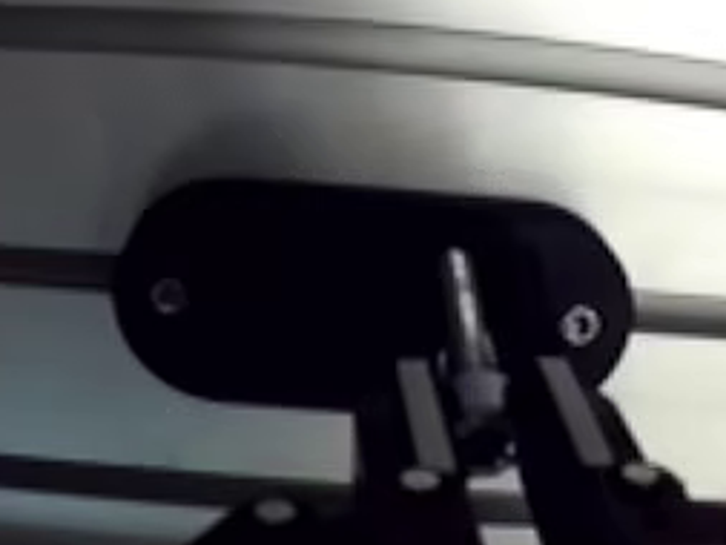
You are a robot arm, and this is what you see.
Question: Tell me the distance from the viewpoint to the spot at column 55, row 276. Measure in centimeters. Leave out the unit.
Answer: 22.6

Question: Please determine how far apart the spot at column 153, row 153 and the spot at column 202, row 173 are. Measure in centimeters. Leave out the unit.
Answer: 1.0

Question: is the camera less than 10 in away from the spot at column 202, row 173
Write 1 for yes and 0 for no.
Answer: 1

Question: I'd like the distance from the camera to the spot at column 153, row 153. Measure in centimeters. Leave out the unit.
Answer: 21.4

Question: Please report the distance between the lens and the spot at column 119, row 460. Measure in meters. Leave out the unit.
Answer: 0.236

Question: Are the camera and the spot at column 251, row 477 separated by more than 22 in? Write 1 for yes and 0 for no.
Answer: 0

